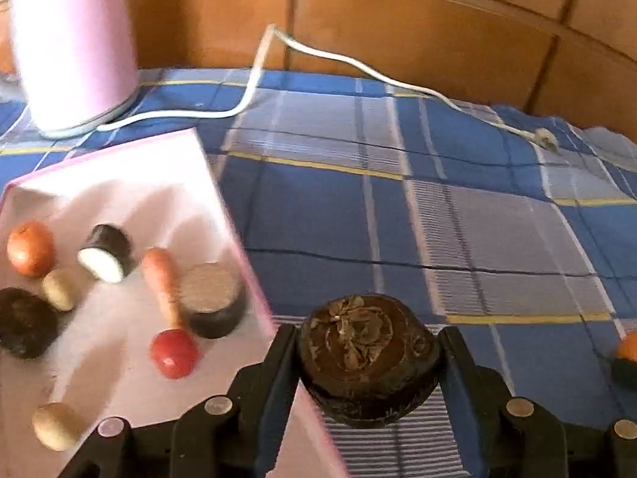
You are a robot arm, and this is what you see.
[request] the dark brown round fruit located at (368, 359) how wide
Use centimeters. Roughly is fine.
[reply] That'd be about 4 cm.
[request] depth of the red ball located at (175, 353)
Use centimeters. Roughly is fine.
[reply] Roughly 16 cm.
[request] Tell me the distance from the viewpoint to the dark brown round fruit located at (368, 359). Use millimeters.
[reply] About 94 mm from the camera.
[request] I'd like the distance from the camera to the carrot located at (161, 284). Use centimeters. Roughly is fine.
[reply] The depth is 19 cm.
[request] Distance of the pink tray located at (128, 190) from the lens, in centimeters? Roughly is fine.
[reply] I'd estimate 26 cm.
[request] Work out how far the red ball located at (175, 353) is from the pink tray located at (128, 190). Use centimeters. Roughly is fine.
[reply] Just about 17 cm.
